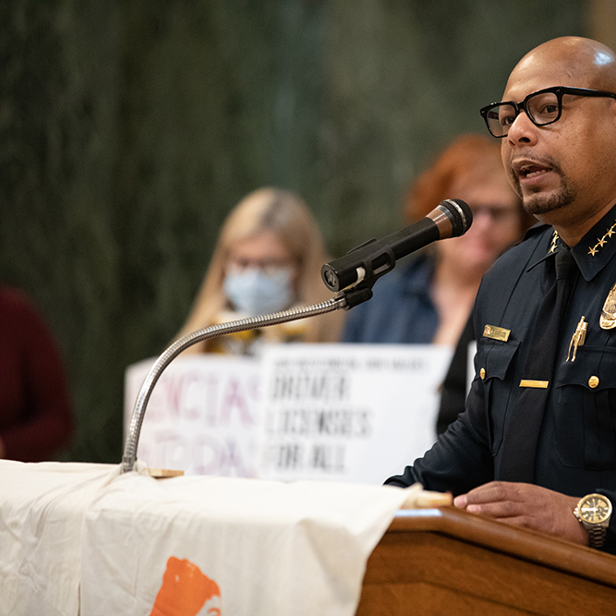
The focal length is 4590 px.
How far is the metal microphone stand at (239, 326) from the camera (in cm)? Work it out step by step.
Opposite edges: (121, 465), (373, 284)
Physical span parallel to the image plane ≈ 39.9 cm
Span in the image = √((373 − 121)² + (465 − 284)²) = 310 px
Depth = focal length × physical span / span in the image = 4590 × 39.9 / 310 = 590.8 cm
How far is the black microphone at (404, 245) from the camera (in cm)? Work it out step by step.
Opposite edges: (326, 286), (469, 207)
Physical span parallel to the image plane ≈ 21.2 cm
Span in the image = √((469 − 326)² + (286 − 207)²) = 163 px
Depth = focal length × physical span / span in the image = 4590 × 21.2 / 163 = 597.0 cm
